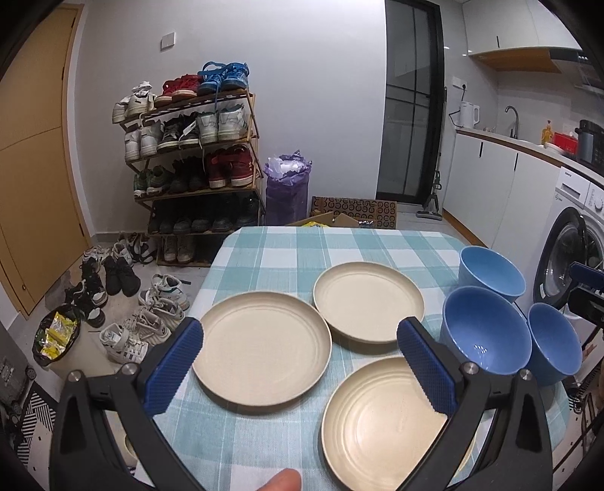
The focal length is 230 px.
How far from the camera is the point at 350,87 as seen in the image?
0.942 metres

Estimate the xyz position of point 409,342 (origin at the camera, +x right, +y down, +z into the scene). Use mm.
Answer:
(51, 43, 94)

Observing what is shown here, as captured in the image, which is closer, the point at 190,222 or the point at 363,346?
the point at 363,346

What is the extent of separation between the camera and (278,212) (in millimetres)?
971

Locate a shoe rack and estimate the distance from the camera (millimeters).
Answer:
[193,162], 984 millimeters

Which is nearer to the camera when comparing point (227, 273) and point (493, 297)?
point (493, 297)

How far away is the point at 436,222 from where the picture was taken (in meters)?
1.839

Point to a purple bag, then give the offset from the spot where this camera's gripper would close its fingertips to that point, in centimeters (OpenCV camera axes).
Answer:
(287, 189), offset (-5.3, -28.0, 77.2)

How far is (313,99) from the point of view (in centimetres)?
98.4

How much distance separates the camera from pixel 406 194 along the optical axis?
192.4cm

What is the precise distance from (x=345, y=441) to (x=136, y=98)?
129.8 centimetres

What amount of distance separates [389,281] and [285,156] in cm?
83.7

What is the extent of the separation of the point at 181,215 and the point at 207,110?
55.6 centimetres

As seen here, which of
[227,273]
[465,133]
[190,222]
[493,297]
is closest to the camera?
[493,297]

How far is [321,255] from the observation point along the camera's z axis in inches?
20.58

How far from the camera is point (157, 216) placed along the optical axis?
1.120 m

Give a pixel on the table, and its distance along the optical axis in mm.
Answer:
[287,249], 540 mm

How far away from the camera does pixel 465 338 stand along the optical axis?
0.289m

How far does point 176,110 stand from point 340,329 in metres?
1.272

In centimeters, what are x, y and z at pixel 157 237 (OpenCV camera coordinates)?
(-87.2, -8.3, 122.0)

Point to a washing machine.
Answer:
[574,242]
